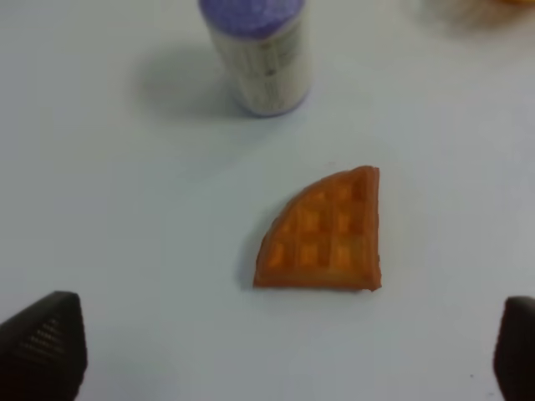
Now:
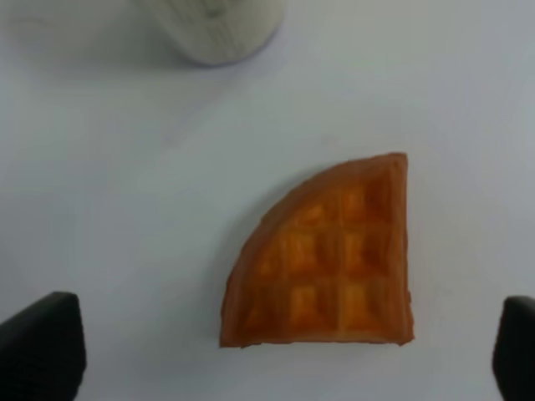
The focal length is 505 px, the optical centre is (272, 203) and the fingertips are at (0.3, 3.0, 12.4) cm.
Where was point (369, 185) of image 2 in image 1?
[354, 184]
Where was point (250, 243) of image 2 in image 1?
[278, 215]
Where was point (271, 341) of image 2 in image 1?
[286, 278]
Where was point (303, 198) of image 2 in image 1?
[312, 188]
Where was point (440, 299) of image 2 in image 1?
[401, 265]
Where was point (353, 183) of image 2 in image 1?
[344, 180]
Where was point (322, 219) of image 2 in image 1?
[323, 200]
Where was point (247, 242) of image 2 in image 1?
[276, 216]
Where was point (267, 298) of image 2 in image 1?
[285, 248]
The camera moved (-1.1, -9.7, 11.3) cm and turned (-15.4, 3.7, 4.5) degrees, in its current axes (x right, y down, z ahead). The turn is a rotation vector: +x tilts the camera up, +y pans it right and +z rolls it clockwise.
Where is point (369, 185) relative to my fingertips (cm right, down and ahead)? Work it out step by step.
Same point in image 1: (354, 184)
Lens distortion: small
With the camera's turn undone = (354, 184) rotated by (15.4, -3.7, -4.5) degrees = (317, 39)
Disparity in y = 39 - 185 = -146 px
Pixels from centre = 39 - 203 = -164 px
Depth = (focal length * move down - pixels from centre * move ahead) / disparity = (505 * (-9.7) - (-164) * 11.3) / (-146) = (-4898.5 - (-1853.2)) / (-146) = -3045.3 / (-146) = 20.9 cm
Right of the camera = (x - centre x) * depth / focal length = (369 - 272) * 20.9 / 505 = 4.0 cm
Down from the camera = (y - centre y) * depth / focal length = (185 - 203) * 20.9 / 505 = -0.7 cm
Offset = (right, down, depth) - fingertips = (4.0, -0.7, 20.9) - (0.3, 3.0, 12.4) = (3.7, -3.7, 8.5) cm
Between the fingers? no
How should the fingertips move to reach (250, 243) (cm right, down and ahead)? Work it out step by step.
Same point in image 1: (278, 215)
Lens distortion: small
With the camera's turn undone = (278, 215) rotated by (15.4, -3.7, -4.5) degrees = (240, 78)
Disparity in y = 78 - 243 = -165 px
Pixels from centre = 78 - 203 = -125 px
Depth = (focal length * move down - pixels from centre * move ahead) / disparity = (505 * (-9.7) - (-125) * 11.3) / (-165) = (-4898.5 - (-1412.5)) / (-165) = -3486 / (-165) = 21.1 cm
Right of the camera = (x - centre x) * depth / focal length = (250 - 272) * 21.1 / 505 = -0.9 cm
Down from the camera = (y - centre y) * depth / focal length = (243 - 203) * 21.1 / 505 = 1.7 cm
Offset = (right, down, depth) - fingertips = (-0.9, 1.7, 21.1) - (0.3, 3.0, 12.4) = (-1.2, -1.3, 8.7) cm
Between the fingers? no
